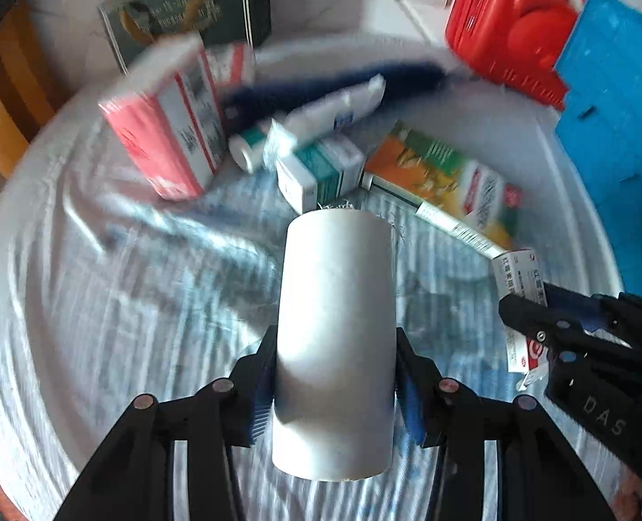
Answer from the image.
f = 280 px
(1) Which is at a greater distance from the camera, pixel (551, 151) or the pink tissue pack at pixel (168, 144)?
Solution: pixel (551, 151)
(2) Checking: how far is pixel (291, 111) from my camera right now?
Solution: around 22.8 cm
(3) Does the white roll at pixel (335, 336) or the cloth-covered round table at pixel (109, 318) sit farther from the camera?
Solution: the cloth-covered round table
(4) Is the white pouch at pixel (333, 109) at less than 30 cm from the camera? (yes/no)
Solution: yes
